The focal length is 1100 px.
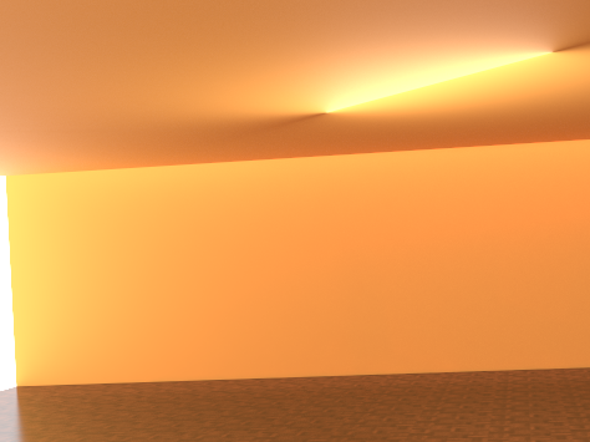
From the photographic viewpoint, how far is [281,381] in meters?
8.56

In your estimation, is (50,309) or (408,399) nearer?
(408,399)

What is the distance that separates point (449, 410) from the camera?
6.54 metres

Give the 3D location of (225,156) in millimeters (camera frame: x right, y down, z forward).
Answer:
(-495, -465, 8041)

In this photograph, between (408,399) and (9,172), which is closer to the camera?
(408,399)

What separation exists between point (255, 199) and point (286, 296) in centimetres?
82

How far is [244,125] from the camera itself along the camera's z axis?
6.21 m

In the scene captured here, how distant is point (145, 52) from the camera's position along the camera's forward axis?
3961 millimetres

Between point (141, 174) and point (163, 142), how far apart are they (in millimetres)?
2213

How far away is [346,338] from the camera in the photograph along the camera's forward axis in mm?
8738

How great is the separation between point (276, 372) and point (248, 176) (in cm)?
160

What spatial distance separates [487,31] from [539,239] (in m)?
4.85

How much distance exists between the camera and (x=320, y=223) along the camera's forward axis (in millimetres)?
8795

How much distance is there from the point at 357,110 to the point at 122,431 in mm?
2342

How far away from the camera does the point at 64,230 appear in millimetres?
9228

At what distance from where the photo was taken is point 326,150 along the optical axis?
7.90 meters

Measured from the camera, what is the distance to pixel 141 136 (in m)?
6.55

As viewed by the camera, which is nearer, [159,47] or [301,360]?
[159,47]

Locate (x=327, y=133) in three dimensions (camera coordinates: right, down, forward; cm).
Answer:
(21, -54, 684)

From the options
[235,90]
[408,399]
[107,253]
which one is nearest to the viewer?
[235,90]

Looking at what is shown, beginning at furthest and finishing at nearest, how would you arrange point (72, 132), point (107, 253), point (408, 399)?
1. point (107, 253)
2. point (408, 399)
3. point (72, 132)

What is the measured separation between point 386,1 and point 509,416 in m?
3.50

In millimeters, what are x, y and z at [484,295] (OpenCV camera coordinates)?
(1480, 583, 8525)
